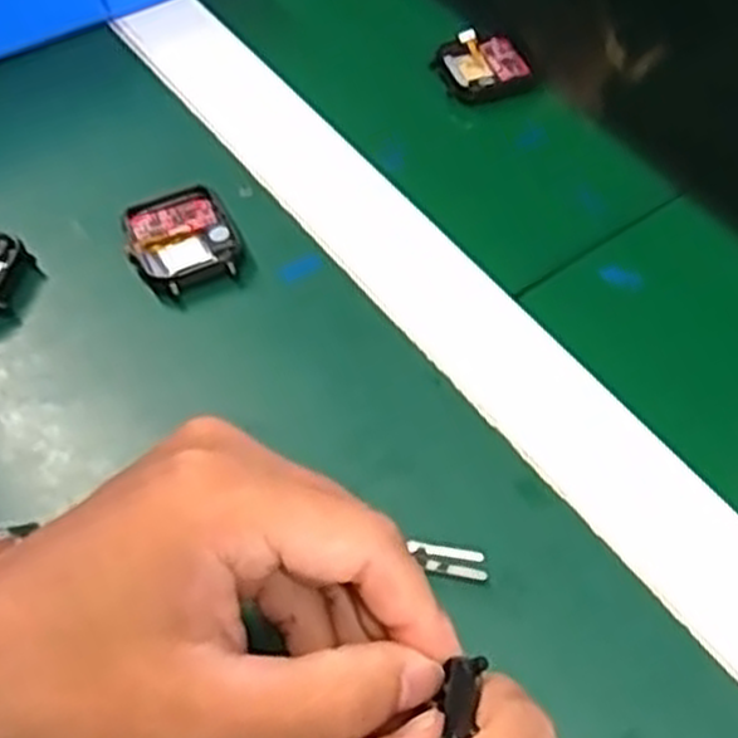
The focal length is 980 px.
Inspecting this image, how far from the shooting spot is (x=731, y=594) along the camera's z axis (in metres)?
0.295

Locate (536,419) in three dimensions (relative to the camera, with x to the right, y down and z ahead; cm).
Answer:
(5.8, 1.7, 33.7)

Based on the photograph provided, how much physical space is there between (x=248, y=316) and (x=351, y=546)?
0.533ft

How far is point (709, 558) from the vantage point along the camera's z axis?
0.992 feet

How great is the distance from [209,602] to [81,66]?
31.5 cm

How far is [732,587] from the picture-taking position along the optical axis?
296 millimetres

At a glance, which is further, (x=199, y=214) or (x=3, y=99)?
(x=3, y=99)

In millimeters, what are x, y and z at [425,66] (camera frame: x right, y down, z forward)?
(27, -139, 450)

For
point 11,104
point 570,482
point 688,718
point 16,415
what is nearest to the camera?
point 688,718

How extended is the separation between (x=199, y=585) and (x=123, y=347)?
165 millimetres

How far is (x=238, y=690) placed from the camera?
0.736 feet

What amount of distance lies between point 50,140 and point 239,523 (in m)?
0.269

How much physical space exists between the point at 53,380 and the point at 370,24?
227 millimetres

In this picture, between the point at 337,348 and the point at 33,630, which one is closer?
the point at 33,630

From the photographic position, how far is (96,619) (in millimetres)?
223

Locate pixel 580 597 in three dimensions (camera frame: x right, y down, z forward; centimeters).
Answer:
(6.6, 7.2, 30.3)

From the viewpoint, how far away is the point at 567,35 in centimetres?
129.5

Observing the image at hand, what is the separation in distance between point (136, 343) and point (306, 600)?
0.457ft

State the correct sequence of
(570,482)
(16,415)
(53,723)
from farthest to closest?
(16,415)
(570,482)
(53,723)

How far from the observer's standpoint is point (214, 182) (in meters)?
0.404

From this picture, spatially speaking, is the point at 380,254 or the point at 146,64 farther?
the point at 146,64

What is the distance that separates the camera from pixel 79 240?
0.401 meters

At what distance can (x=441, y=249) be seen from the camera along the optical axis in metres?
0.375
